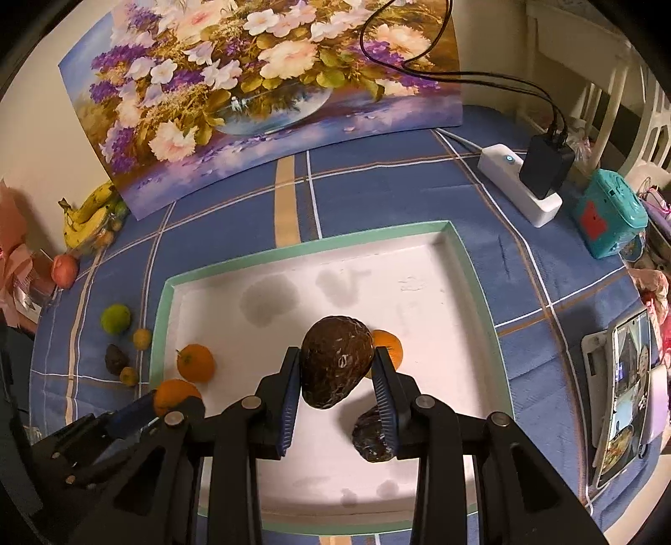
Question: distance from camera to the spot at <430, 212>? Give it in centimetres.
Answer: About 24.3 cm

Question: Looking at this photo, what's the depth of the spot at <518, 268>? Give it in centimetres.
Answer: About 19.7 cm

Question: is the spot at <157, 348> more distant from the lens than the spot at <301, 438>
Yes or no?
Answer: Yes

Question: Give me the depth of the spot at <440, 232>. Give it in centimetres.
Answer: About 21.5 cm

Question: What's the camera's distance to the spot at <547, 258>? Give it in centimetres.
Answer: About 19.4 cm

